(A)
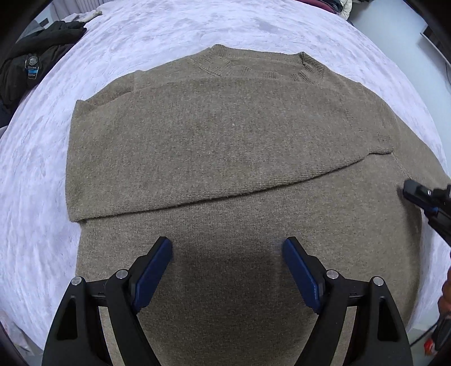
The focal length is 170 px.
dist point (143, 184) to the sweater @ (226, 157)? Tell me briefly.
~7.6 cm
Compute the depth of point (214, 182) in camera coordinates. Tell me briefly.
14.2 cm.
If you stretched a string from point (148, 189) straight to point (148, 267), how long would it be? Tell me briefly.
Looks like 7.4 cm.
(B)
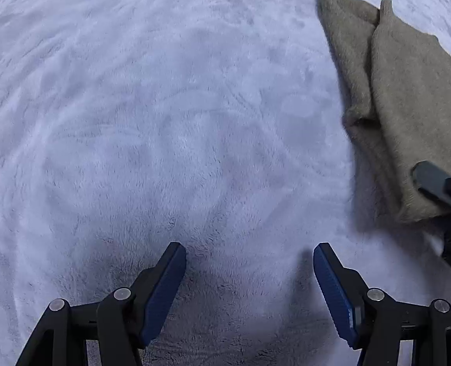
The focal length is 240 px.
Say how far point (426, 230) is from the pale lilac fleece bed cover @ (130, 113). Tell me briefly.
Roughly 23.4 cm in a straight line.
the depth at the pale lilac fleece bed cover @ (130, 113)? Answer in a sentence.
It's about 13.7 cm away.
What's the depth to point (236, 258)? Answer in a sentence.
The depth is 12.4 cm.
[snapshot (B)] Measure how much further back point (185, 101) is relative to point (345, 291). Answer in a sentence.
My estimate is 7.0 cm.
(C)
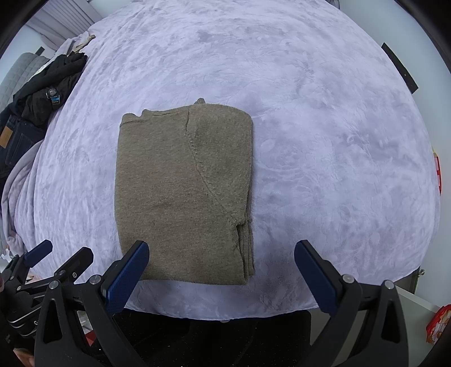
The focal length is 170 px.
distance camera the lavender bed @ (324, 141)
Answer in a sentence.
I'd say 22.1 cm.
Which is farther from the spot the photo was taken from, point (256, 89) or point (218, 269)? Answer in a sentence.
The farther one is point (256, 89).
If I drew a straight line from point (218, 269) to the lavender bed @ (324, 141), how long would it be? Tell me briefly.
Estimated: 24.1 cm.
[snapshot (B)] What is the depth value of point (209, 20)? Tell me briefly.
16.1 cm.
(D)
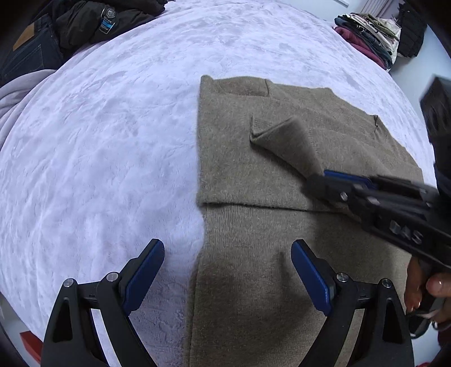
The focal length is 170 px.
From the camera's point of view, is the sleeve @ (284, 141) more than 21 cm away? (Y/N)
N.
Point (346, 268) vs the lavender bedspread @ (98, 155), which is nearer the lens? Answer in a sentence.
Point (346, 268) is closer.
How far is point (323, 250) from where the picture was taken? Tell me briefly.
13.5 cm, roughly.
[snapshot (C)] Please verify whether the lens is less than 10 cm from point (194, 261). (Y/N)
N.
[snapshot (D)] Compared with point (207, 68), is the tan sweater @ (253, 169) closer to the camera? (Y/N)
Y.
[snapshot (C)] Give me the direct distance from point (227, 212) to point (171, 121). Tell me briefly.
About 17.0 cm.
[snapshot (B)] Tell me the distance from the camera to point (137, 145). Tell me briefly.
Around 13.3 cm.
